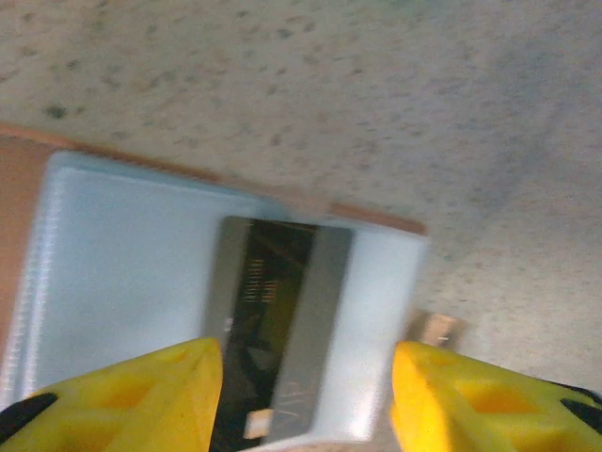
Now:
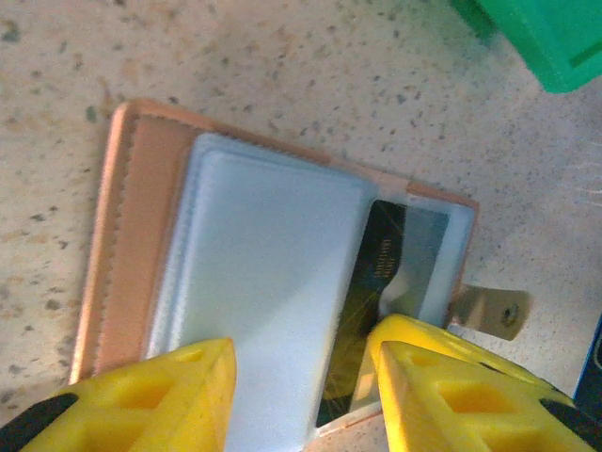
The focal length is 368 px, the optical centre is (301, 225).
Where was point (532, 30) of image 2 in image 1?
out of view
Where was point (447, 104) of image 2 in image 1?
[357, 33]
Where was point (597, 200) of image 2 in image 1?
out of view
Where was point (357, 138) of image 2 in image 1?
[231, 84]
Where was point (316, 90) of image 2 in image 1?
[160, 37]
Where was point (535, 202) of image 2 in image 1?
[525, 136]
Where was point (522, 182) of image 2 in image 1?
[498, 113]
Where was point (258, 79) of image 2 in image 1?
[77, 33]
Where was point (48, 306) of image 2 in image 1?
out of view
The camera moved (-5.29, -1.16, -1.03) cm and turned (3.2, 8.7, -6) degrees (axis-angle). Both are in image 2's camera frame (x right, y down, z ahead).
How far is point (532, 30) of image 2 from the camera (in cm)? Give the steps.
In image 1: out of view, so can't triangulate
Depth by eye ~ 11.2 cm
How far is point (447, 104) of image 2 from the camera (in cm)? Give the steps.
In image 1: (357, 33)
Lens distortion: small
Without the rotation = (357, 33) rotated by (-3.2, -8.7, 6) degrees = (318, 65)
Parallax in x = 318 - 447 = -129 px
Pixels from centre = 318 - 301 = 17 px
Depth = (focal length * move right - pixels from centre * move ahead) / parallax = (368 * (-5.29) - 17 * (-1.03)) / (-129) = (-1946.72 - (-17.51)) / (-129) = -1929.21 / (-129) = 15.0 cm
